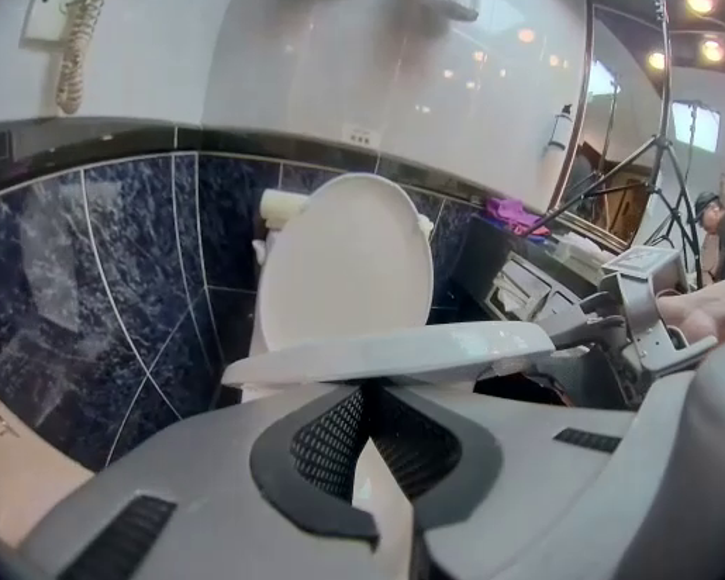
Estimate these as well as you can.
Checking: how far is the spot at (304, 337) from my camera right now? approximately 0.437 m
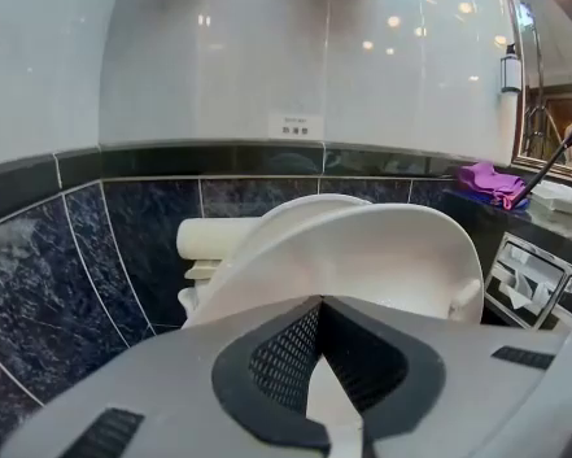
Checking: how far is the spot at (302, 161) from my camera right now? approximately 0.353 m
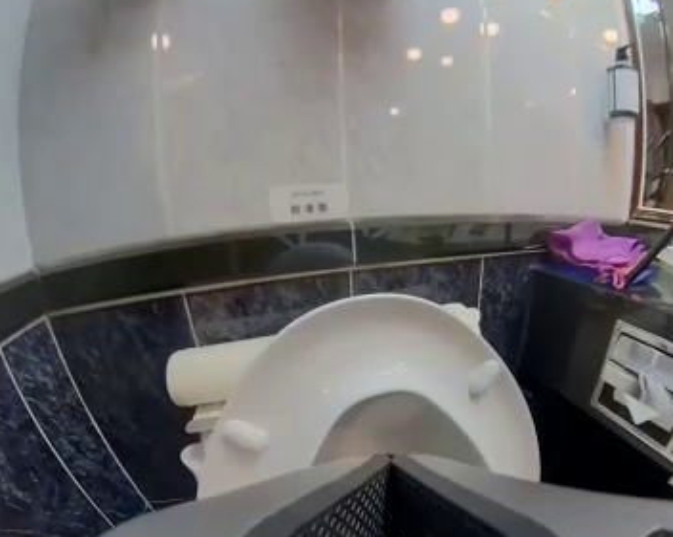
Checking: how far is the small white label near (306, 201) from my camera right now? approximately 0.385 m
